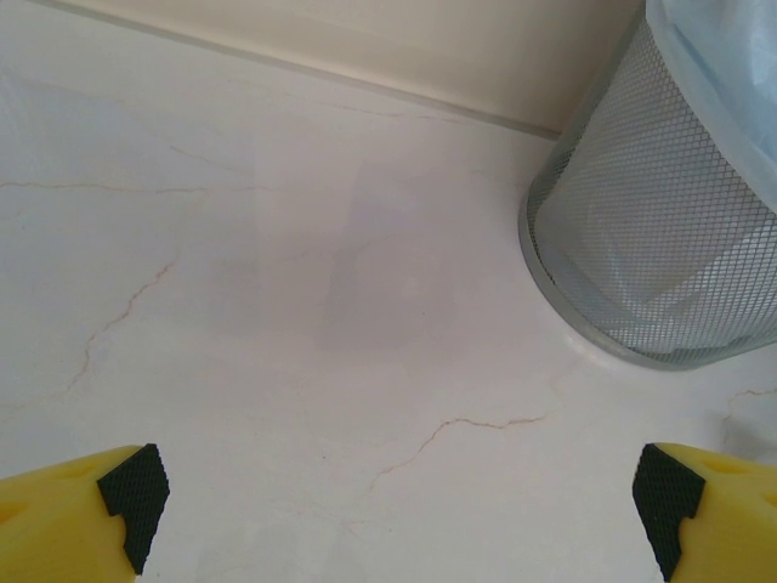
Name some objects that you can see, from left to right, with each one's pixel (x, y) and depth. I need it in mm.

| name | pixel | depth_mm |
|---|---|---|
| silver mesh trash can | [636, 228] | 279 |
| clear plastic bag | [721, 55] | 191 |

